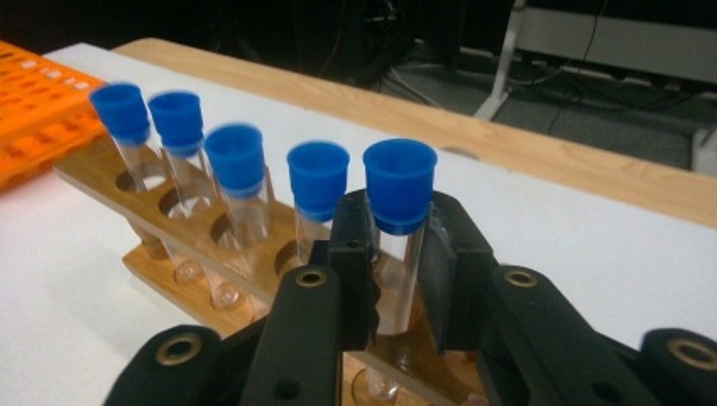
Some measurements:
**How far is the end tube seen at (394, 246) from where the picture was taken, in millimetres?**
77 millimetres

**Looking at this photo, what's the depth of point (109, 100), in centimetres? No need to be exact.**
13 centimetres

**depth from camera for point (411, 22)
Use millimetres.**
1918 millimetres

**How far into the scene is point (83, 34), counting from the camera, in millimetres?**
1079 millimetres

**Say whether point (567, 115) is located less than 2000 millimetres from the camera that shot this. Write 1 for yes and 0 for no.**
1

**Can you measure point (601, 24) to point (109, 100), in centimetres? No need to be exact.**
160 centimetres

